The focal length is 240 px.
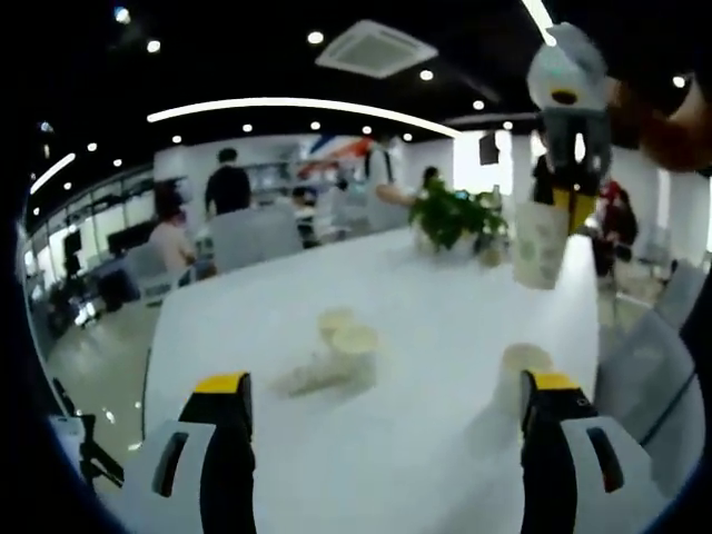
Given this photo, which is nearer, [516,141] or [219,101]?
[219,101]

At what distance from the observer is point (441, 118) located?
174.72 inches

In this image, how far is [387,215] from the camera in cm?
164.5

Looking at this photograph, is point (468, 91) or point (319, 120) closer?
point (468, 91)

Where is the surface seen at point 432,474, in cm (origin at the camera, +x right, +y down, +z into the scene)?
(6.1, 23.1, 19.6)

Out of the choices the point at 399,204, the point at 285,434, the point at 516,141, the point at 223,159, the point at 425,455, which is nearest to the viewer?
the point at 425,455

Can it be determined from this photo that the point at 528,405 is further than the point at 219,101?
No

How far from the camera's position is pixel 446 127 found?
15.492ft

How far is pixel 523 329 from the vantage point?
0.442m

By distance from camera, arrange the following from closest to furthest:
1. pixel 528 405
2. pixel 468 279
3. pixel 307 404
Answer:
pixel 528 405 → pixel 307 404 → pixel 468 279

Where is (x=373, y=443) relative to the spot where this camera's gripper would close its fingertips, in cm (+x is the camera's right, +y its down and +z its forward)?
(-0.5, 16.4, 12.2)

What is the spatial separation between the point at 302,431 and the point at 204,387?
9.79 inches

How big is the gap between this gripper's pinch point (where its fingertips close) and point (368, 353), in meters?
0.199

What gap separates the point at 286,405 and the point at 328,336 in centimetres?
13.2

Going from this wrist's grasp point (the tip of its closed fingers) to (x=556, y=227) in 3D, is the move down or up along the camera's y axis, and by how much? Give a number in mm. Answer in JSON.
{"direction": "up", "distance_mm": 94}

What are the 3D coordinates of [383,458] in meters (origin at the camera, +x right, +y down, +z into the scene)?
(0.005, 0.223, 0.223)

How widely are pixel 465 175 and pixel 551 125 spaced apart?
584.7 cm

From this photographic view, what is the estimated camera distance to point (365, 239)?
50.99 inches

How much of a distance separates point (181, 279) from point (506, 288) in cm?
226.1

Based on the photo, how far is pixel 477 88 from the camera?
2.857 meters

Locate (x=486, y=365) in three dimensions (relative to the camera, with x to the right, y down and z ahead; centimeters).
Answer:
(18.8, 16.0, 36.3)

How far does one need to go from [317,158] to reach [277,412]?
5.561 metres

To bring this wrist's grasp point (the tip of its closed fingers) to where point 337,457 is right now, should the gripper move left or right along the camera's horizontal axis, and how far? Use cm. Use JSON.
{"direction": "left", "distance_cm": 4.8}

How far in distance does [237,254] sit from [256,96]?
3.590 meters

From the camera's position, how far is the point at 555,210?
0.171m

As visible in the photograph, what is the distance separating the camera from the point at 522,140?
156.55 inches

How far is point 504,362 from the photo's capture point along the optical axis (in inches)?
9.90
